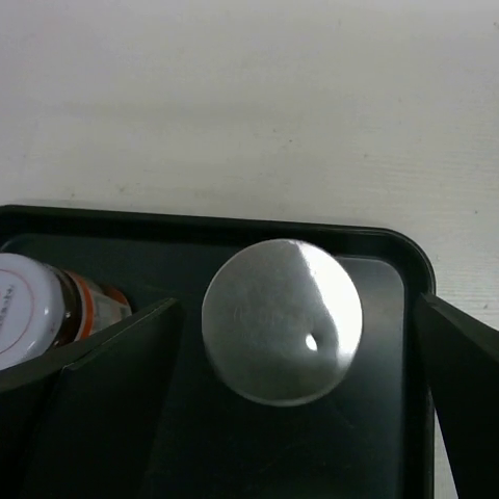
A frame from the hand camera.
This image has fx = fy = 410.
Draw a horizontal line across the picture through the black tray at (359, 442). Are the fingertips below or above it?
above
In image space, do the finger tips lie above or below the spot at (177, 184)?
below
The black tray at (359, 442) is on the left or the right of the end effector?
right
